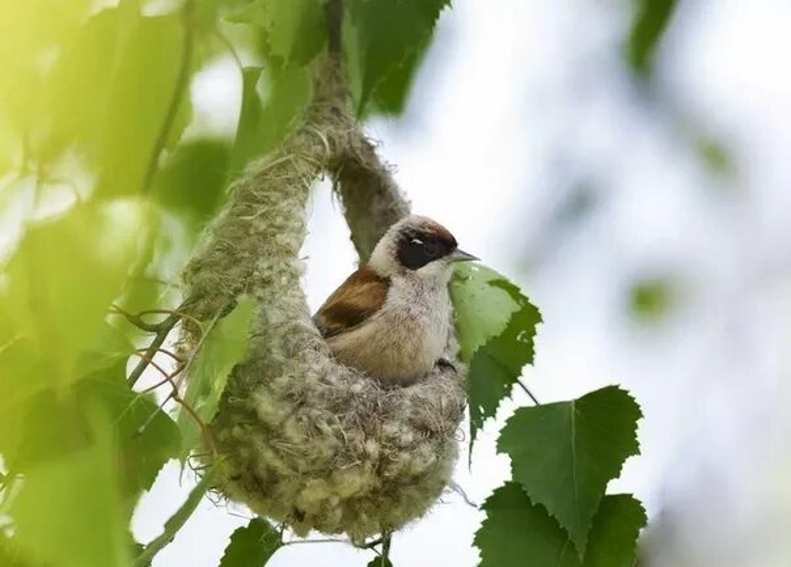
Estimate depth: the bird at (x=396, y=304). Roughly is fine.

That's 53 cm.

Teleop here, how wide is the bird at (x=396, y=304) so I can set the jaws? Roughly is fine.

Approximately 3 cm.

In the real world, how wide is the hanging nest at (x=287, y=365)? Roughly is fine.

I'd say 7 cm.

